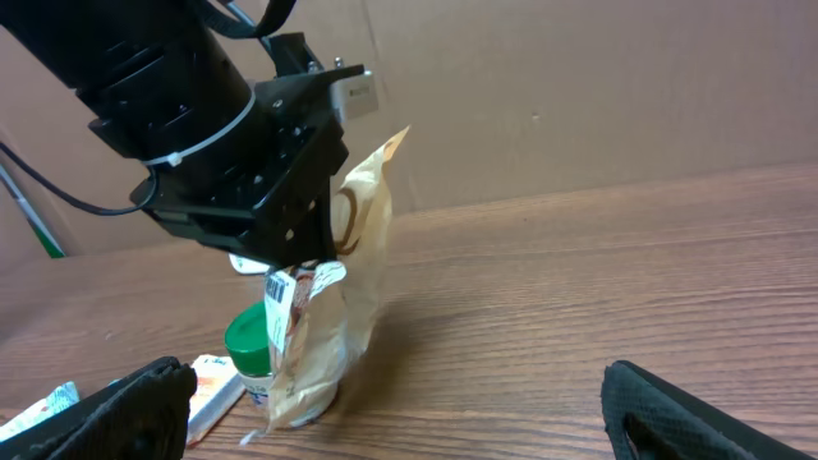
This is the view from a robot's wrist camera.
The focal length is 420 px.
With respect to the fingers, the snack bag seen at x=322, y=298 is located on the left.
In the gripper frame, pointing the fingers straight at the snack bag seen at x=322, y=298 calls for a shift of 4.6 cm to the left and 5.8 cm down.
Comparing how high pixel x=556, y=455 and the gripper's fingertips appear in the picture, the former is lower.
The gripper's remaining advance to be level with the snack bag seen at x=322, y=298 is 11.8 cm.
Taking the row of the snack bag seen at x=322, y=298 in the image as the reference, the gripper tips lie below it.
